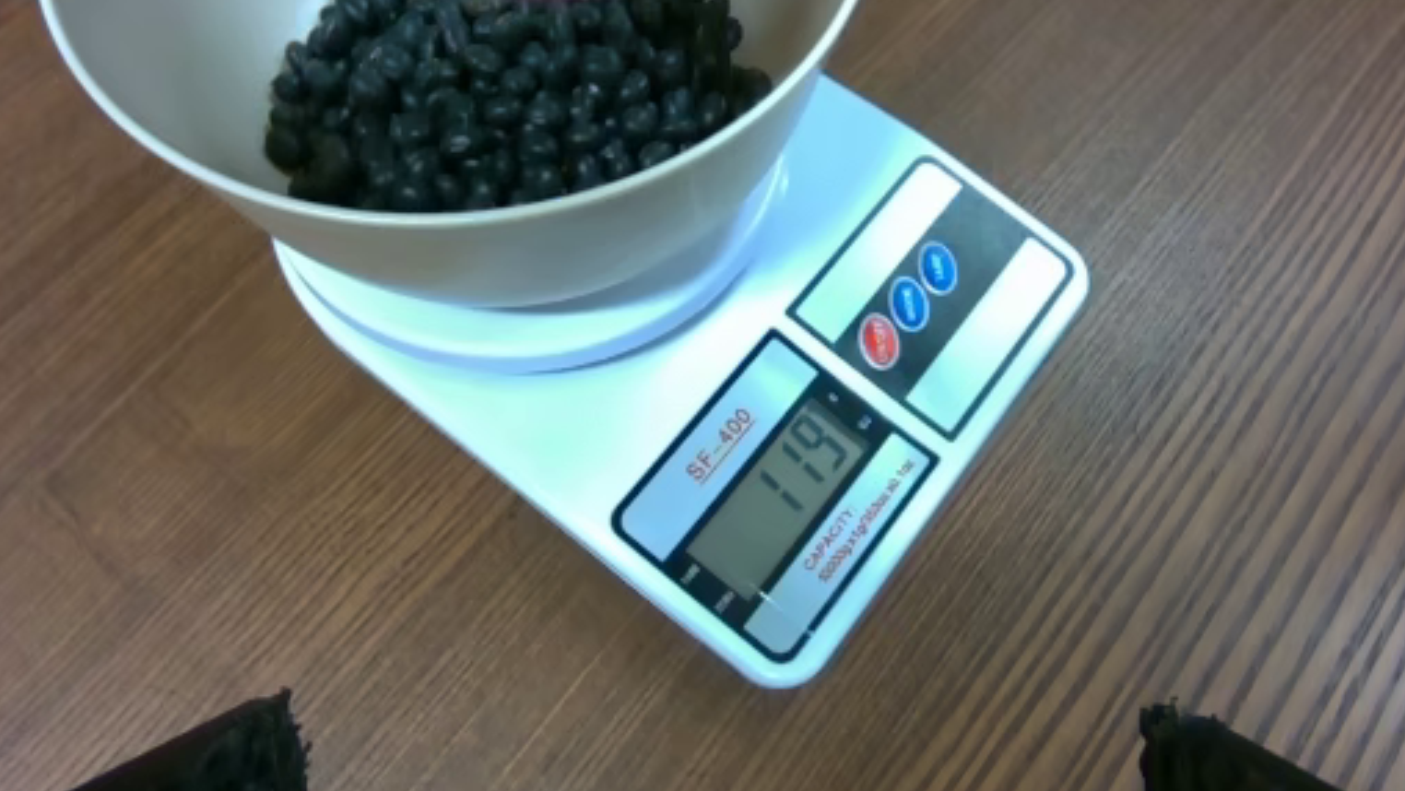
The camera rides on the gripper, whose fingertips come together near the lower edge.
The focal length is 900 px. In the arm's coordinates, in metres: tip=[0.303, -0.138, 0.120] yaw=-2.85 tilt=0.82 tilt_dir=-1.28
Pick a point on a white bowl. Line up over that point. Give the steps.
White bowl: pixel (175, 9)
Going straight down, the gripper lands at: (737, 770)
Gap right in the image ≈ -0.131 m
Gap up in the image ≈ 0.164 m
Image right, in the arm's axes = (cos(yaw), sin(yaw)) = (cos(-2.85), sin(-2.85)) = (-0.958, -0.287)
Image up, in the arm's axes = (-sin(yaw), cos(yaw)) = (0.287, -0.958)
Move = gap right × image right + gap up × image up = -0.131 × (-0.958, -0.287) + 0.164 × (0.287, -0.958) = (0.173, -0.120) m
New position = tip + move = (0.303, -0.138) + (0.173, -0.120) = (0.476, -0.258) m
Length of the move = √(0.173² + (-0.120)²) = 0.211 m
Lined up before moving (within 0.02 m)? 0.211 ≥ 0.02, so no
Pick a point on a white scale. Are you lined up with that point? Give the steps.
White scale: pixel (734, 416)
Going straight down, the gripper lands at: (737, 770)
Gap right in the image ≈ -0.002 m
Gap up in the image ≈ 0.085 m
Image right, in the arm's axes = (cos(yaw), sin(yaw)) = (cos(-2.85), sin(-2.85)) = (-0.958, -0.287)
Image up, in the arm's axes = (-sin(yaw), cos(yaw)) = (0.287, -0.958)
Move = gap right × image right + gap up × image up = -0.002 × (-0.958, -0.287) + 0.085 × (0.287, -0.958) = (0.026, -0.081) m
New position = tip + move = (0.303, -0.138) + (0.026, -0.081) = (0.329, -0.219) m
Length of the move = √(0.026² + (-0.081)²) = 0.085 m
Lined up (within 0.02 m)? 0.085 ≥ 0.02, so no
